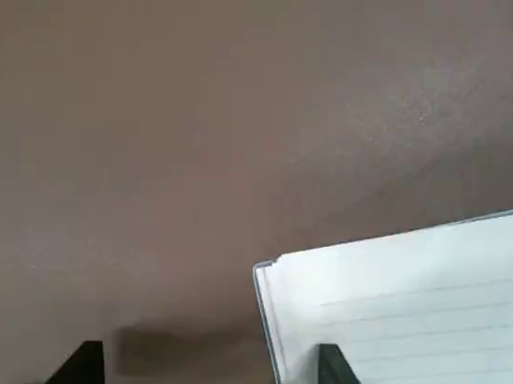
how far to strafe and how far to raise or lower to aim at the notebook at pixel (x=425, y=309)
Report lengths in m.
right 0.083 m, up 0.022 m
Let me know the depth of the notebook at pixel (x=425, y=309). Report lengths in m.
approx. 0.139 m
